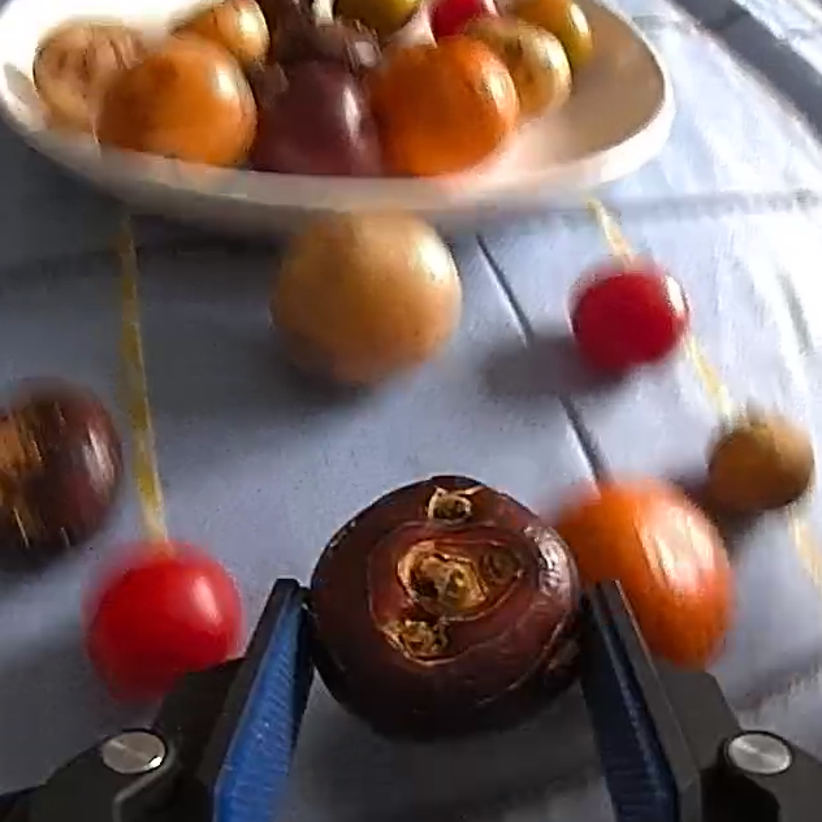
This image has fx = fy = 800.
Prompt: teleop here, will the dark brown fruit fit between the pads at 2 centimeters open? Write 1 for yes and 0 for no.
Response: 0

Prompt: please estimate depth for the dark brown fruit
Answer in centimetres.
Response: Around 11.1 centimeters.

